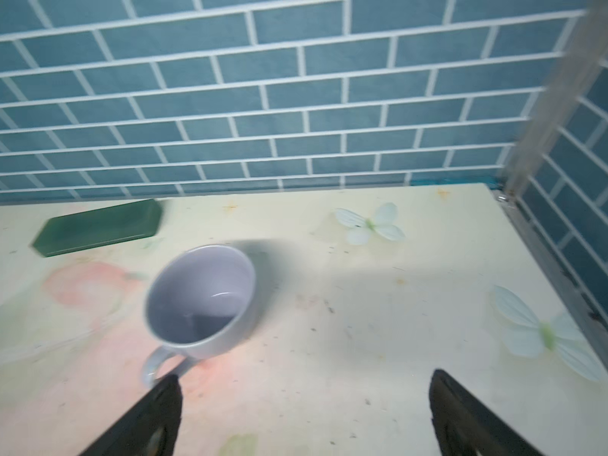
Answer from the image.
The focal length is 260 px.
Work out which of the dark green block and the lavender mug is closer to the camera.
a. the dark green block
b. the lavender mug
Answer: b
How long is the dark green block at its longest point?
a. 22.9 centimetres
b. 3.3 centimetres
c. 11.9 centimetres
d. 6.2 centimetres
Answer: a
